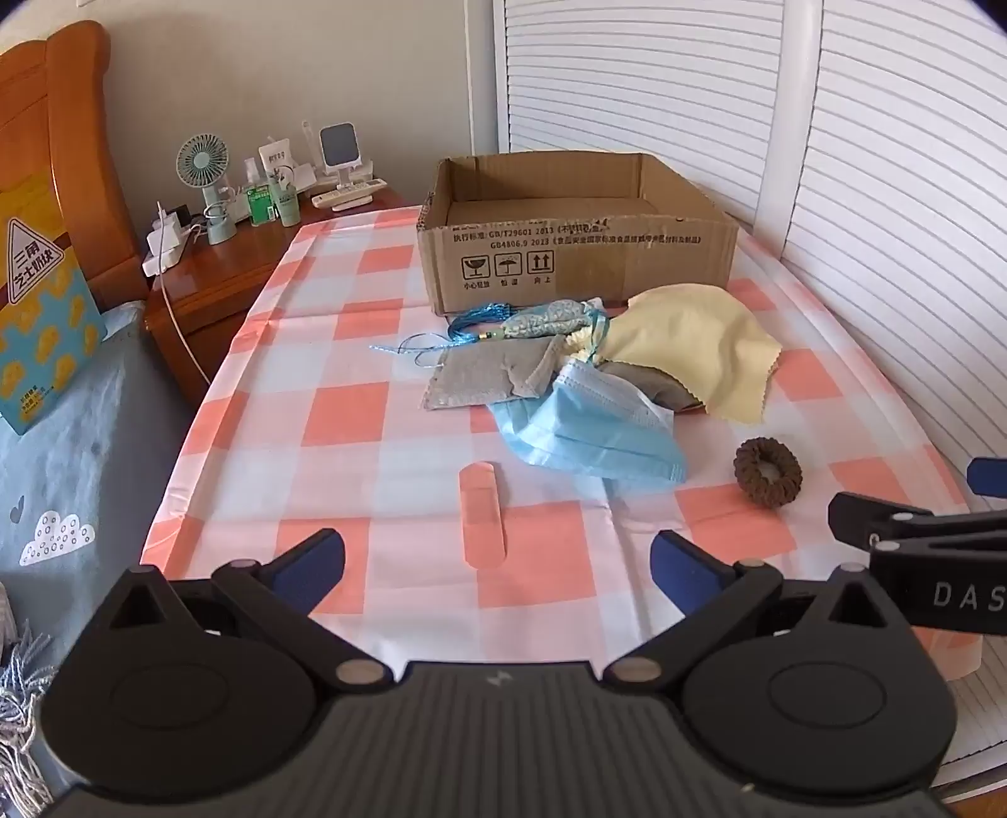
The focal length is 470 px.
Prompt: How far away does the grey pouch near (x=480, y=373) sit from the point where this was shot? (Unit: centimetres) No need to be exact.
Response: 29 centimetres.

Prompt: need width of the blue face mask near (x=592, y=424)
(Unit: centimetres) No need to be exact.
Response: Roughly 5 centimetres.

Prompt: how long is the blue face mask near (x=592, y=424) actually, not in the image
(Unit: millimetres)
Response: Roughly 101 millimetres.

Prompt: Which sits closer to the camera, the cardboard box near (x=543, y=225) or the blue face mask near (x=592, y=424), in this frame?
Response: The blue face mask is closest.

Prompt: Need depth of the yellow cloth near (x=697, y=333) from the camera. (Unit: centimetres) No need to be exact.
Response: Approximately 29 centimetres.

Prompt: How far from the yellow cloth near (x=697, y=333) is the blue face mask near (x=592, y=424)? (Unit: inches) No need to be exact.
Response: I'd say 5 inches.

